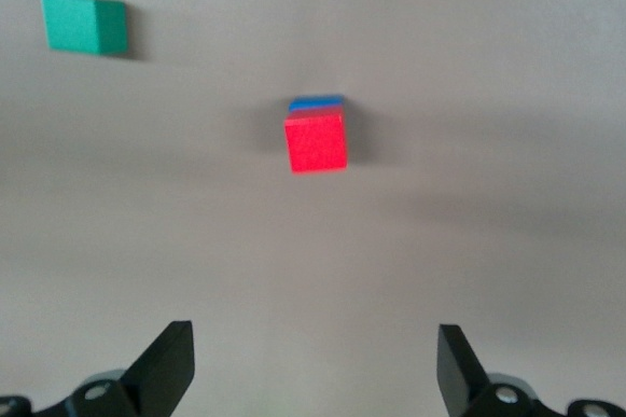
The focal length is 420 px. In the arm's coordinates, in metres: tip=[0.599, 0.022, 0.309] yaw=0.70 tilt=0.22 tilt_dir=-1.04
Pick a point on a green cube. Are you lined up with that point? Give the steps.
Green cube: pixel (87, 25)
Where the gripper would land: (342, 170)
Error right in the picture ≈ -0.231 m
Error up in the picture ≈ 0.123 m
Picture right, in the arm's axes = (cos(yaw), sin(yaw)) = (cos(0.70), sin(0.70)) = (0.765, 0.644)
Picture up, in the arm's axes = (-sin(yaw), cos(yaw)) = (-0.644, 0.765)
Move = error right × picture right + error up × picture up = -0.231 × (0.765, 0.644) + 0.123 × (-0.644, 0.765) = (-0.256, -0.055) m
New position = tip + move = (0.599, 0.022) + (-0.256, -0.055) = (0.343, -0.033) m
Length of the move = √((-0.256)² + (-0.055)²) = 0.262 m
Lined up (within 0.02 m)? 0.262 ≥ 0.02, so no
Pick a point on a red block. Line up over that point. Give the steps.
Red block: pixel (315, 131)
Where the gripper would land: (342, 170)
Error right in the picture ≈ -0.024 m
Error up in the picture ≈ 0.034 m
Picture right, in the arm's axes = (cos(yaw), sin(yaw)) = (cos(0.70), sin(0.70)) = (0.765, 0.644)
Picture up, in the arm's axes = (-sin(yaw), cos(yaw)) = (-0.644, 0.765)
Move = error right × picture right + error up × picture up = -0.024 × (0.765, 0.644) + 0.034 × (-0.644, 0.765) = (-0.040, 0.011) m
New position = tip + move = (0.599, 0.022) + (-0.040, 0.011) = (0.559, 0.033) m
Length of the move = √((-0.040)² + 0.011²) = 0.041 m
Lined up before the move (within 0.02 m)? 0.041 ≥ 0.02, so no
